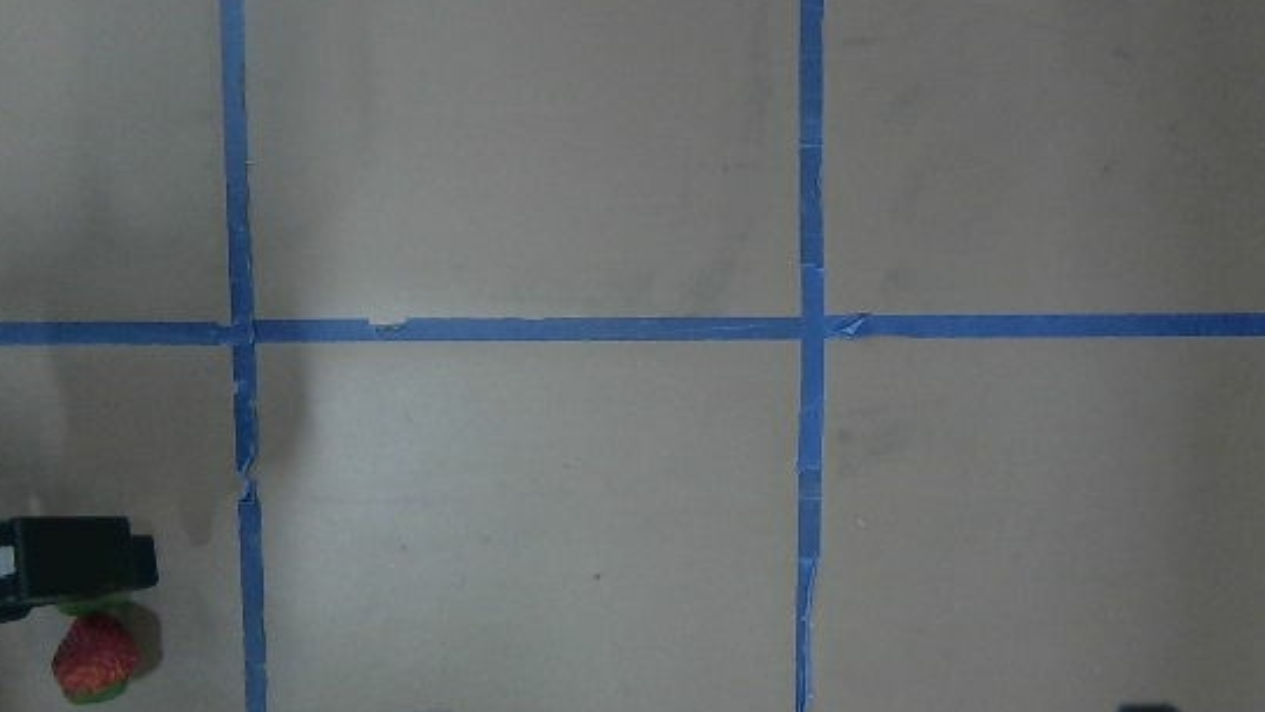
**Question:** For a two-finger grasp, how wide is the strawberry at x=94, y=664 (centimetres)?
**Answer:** 3.1 centimetres

